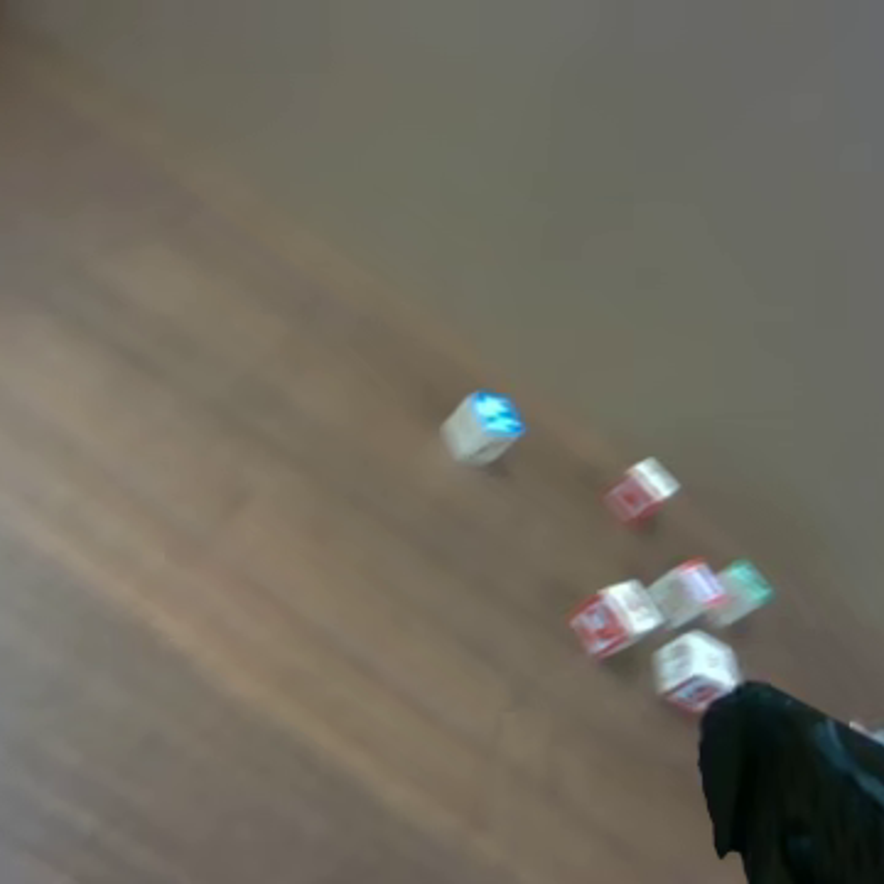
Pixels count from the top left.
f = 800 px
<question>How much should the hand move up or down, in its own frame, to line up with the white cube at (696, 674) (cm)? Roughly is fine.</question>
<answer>24 cm down</answer>
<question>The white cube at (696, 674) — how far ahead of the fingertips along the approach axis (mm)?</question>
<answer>272 mm</answer>
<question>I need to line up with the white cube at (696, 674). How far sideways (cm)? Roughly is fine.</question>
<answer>20 cm right</answer>
